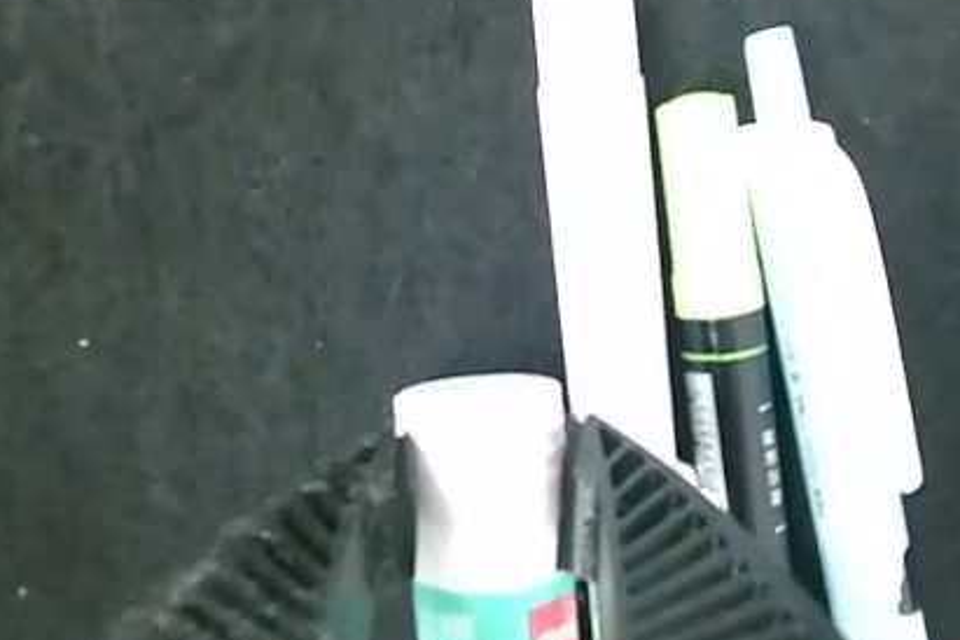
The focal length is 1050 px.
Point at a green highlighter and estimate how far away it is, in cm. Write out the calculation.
Location: (713, 246)
Opposite edges: (680, 335), (766, 325)
Size in the image = sqrt((766 - 680)^2 + (335 - 325)^2) = 87 px
True size ≈ 1.0 cm
Depth = focal length * true size / size in the image = 1050 * 1.0 / 87 = 12.1 cm
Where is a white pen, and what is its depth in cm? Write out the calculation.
Location: (811, 211)
Opposite edges: (792, 409), (907, 388)
Size in the image = sqrt((907 - 792)^2 + (409 - 388)^2) = 117 px
True size ≈ 1.4 cm
Depth = focal length * true size / size in the image = 1050 * 1.4 / 117 = 12.6 cm
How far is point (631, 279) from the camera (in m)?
0.125
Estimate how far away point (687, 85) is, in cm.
12.8
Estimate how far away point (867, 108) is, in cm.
12.8
